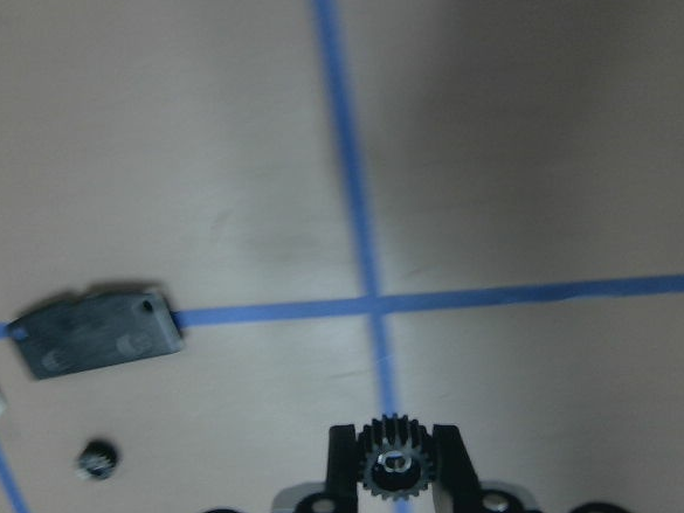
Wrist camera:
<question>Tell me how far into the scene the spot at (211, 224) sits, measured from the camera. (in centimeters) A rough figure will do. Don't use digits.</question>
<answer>Twenty-six centimetres</answer>
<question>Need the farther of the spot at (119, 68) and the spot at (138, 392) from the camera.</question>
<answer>The spot at (138, 392)</answer>
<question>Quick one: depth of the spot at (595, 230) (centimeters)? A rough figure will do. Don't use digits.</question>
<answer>Twenty-five centimetres</answer>
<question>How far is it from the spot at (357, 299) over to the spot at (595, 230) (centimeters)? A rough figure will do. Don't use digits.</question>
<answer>Twelve centimetres</answer>
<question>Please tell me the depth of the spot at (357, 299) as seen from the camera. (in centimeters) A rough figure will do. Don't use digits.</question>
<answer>Twenty-seven centimetres</answer>
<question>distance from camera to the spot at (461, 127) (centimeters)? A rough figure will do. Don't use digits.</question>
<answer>Twenty-three centimetres</answer>
